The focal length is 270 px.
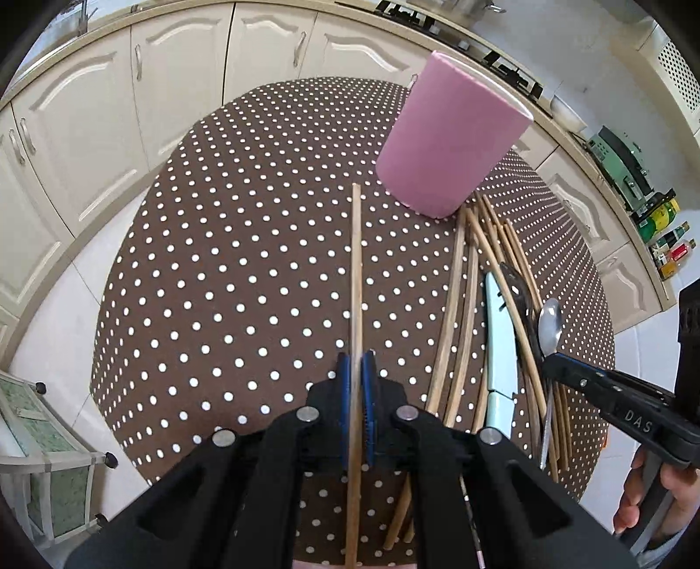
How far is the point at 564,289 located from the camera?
0.792ft

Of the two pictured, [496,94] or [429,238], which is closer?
[496,94]

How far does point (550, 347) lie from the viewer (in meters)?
0.168

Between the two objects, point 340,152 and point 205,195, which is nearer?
point 205,195

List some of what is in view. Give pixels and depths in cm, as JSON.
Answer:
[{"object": "tall pink cylindrical holder", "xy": [451, 136], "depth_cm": 13.7}]

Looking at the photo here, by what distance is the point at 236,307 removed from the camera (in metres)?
0.124

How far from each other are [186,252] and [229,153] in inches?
3.60

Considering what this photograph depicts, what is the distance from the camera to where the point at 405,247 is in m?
0.176

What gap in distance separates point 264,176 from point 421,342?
0.491ft

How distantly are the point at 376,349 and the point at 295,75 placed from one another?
3.250 ft

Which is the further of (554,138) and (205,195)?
(554,138)

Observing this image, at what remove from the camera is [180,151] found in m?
0.157

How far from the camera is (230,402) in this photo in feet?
0.343

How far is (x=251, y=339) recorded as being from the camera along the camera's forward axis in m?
0.120

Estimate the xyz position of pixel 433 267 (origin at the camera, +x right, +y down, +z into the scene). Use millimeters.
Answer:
(55, -17, 176)

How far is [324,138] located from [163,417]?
23.1 centimetres

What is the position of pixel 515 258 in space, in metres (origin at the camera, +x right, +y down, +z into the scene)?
(0.149, -0.031, 0.210)

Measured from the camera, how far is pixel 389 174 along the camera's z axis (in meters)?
0.185
